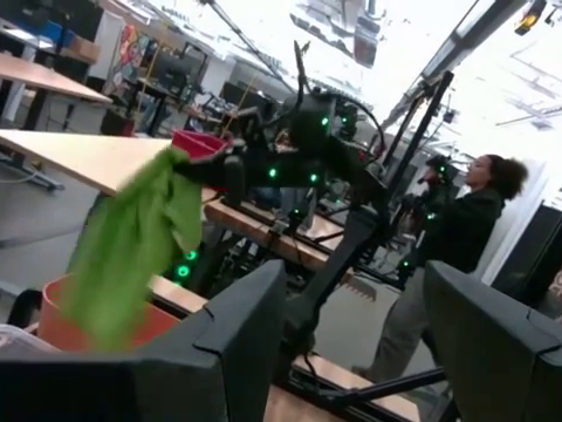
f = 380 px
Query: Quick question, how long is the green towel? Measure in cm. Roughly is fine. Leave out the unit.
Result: 24
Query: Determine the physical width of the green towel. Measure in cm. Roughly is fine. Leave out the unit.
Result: 12
